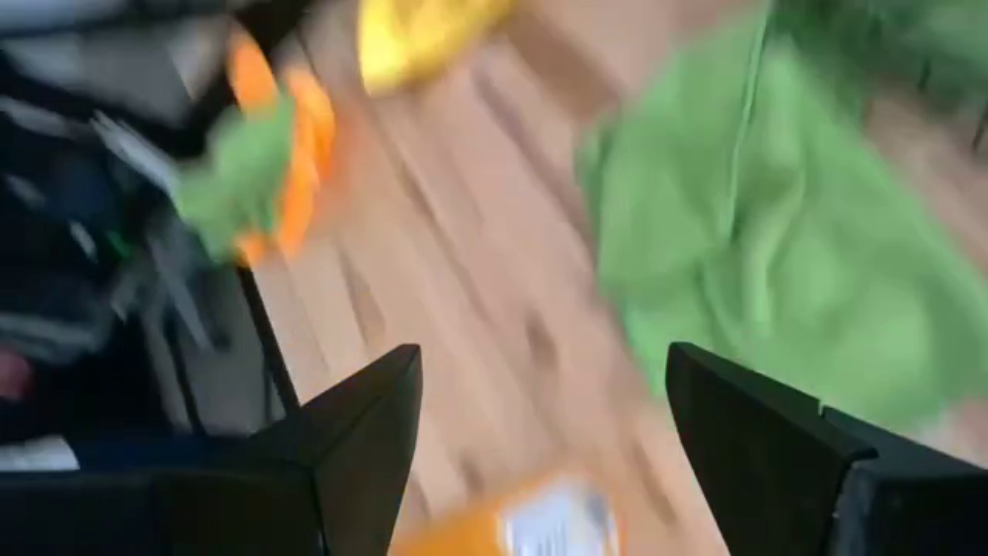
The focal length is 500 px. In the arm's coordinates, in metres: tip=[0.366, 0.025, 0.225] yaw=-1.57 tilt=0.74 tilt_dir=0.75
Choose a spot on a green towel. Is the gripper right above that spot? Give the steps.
Green towel: pixel (777, 257)
Spot straight below the gripper: (721, 362)
Offset right in the picture: about 0.036 m
Offset up in the picture: about 0.061 m
Picture right, in the arm's axes = (cos(yaw), sin(yaw)) = (cos(-1.57), sin(-1.57)) = (0.001, -1.000)
Picture up, in the arm's axes = (-sin(yaw), cos(yaw)) = (1.000, 0.001)
Move = offset right * picture right + offset up * picture up = 0.036 * (0.001, -1.000) + 0.061 * (1.000, 0.001) = (0.061, -0.036) m
Goal = tip + move = (0.366, 0.025) + (0.061, -0.036) = (0.427, -0.011) m
Length of the move = sqrt(0.061^2 + (-0.036)^2) = 0.071 m
Lined up (within 0.02 m)? 0.071 >= 0.02, so no
